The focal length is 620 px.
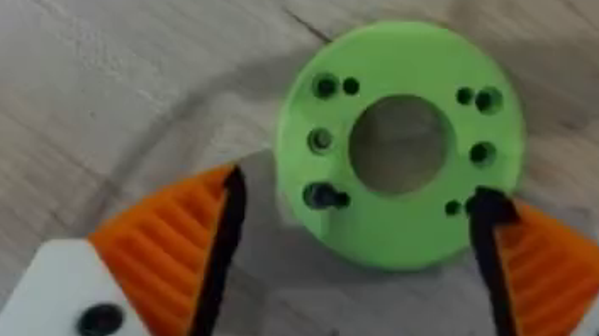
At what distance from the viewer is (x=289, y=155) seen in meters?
0.217

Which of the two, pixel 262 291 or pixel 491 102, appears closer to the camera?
pixel 491 102

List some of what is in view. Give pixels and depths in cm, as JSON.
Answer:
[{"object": "green disc", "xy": [401, 143], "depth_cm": 23.2}]

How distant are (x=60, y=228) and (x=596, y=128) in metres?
0.208

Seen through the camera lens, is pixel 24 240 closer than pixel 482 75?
No

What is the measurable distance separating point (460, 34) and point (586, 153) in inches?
2.62

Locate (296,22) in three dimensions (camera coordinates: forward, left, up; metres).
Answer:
(0.231, 0.001, 0.054)

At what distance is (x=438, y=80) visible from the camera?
21.1cm

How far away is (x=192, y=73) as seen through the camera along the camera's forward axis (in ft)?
0.771

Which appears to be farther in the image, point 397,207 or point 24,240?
point 24,240

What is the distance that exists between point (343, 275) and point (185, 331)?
10.0 centimetres

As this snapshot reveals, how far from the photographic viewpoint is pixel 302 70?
21.6 cm

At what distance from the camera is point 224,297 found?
0.243 metres

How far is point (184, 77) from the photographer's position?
0.772ft

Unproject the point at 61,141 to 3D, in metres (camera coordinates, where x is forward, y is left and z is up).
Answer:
(0.240, 0.088, 0.010)

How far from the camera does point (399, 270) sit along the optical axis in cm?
23.8

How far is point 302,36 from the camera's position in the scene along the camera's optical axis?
9.11 inches

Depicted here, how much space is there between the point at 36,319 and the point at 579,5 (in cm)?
20.6
